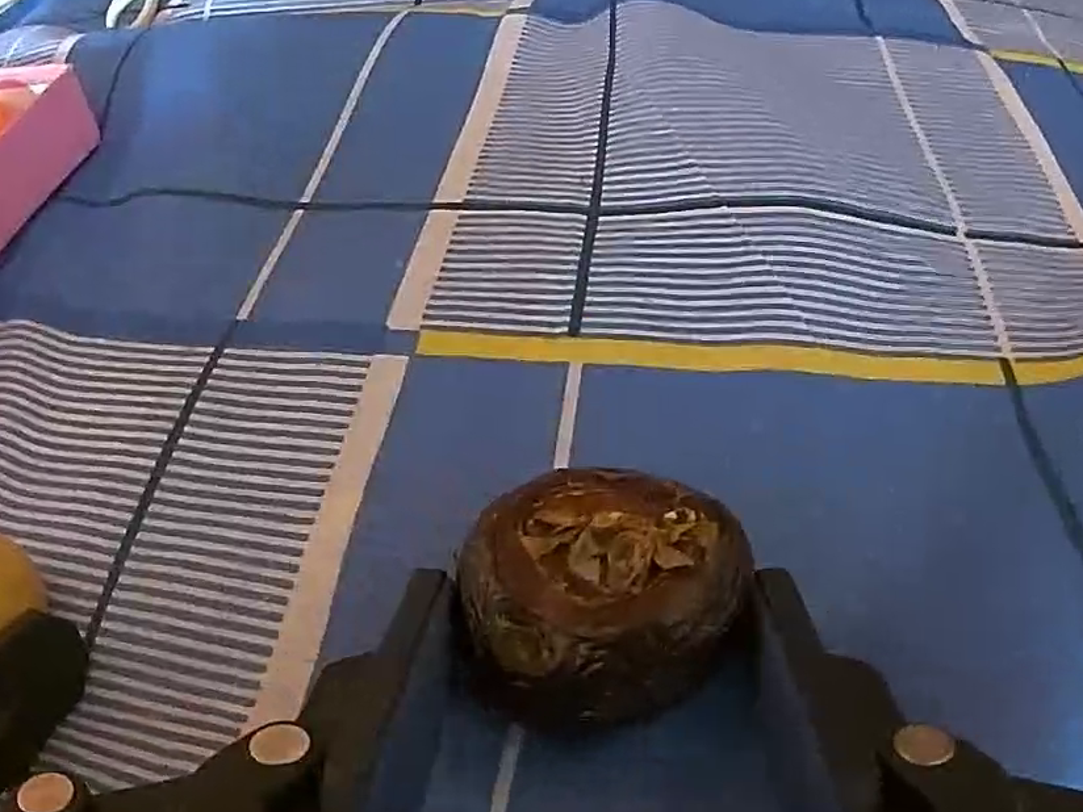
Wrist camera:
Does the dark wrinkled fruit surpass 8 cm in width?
no
